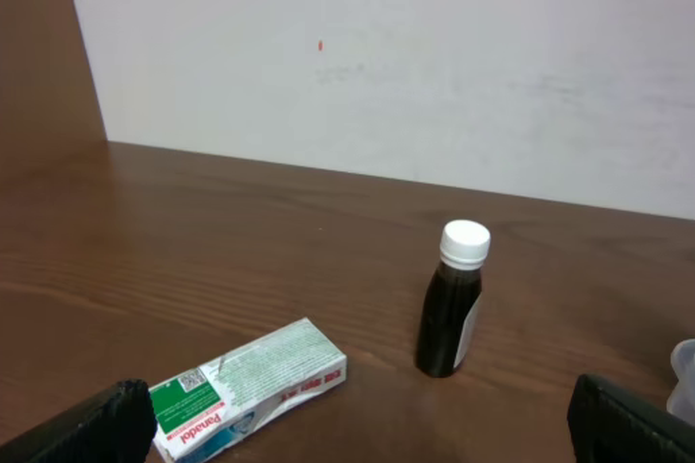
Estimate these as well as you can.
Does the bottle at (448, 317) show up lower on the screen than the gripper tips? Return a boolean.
false
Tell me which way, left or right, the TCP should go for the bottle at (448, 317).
right
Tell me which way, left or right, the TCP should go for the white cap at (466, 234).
right
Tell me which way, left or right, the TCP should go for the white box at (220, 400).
left
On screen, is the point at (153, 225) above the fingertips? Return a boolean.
true
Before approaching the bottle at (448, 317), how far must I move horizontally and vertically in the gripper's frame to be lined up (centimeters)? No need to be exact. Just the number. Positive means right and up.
(6, -10)
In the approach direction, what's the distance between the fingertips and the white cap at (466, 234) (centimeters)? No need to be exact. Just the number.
18
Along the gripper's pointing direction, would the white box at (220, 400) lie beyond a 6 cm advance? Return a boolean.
true
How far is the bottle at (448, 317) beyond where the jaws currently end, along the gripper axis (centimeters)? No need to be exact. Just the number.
17
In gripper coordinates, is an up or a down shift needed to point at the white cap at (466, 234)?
down
